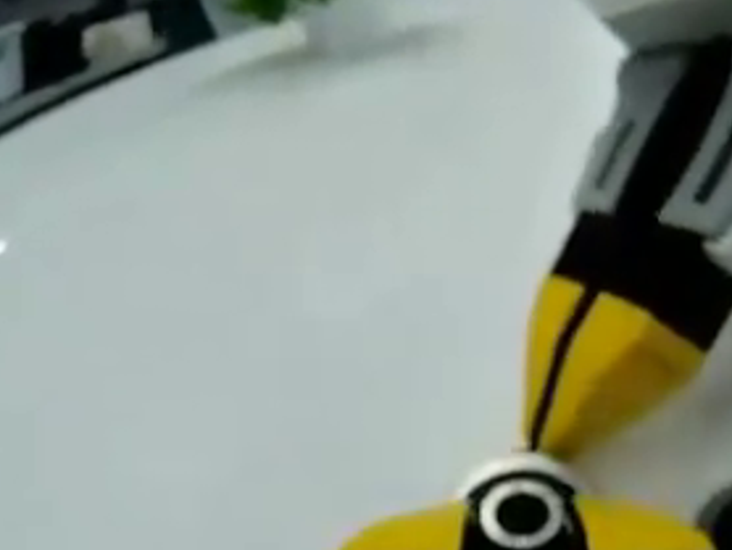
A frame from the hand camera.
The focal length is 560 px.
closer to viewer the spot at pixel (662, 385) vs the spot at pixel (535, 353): The spot at pixel (662, 385)
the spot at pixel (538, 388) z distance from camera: 14.4 centimeters
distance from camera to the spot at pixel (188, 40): 142.4 centimeters
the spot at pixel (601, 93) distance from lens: 44.2 centimeters
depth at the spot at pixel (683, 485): 13.3 centimeters
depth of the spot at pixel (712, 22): 11.8 centimeters
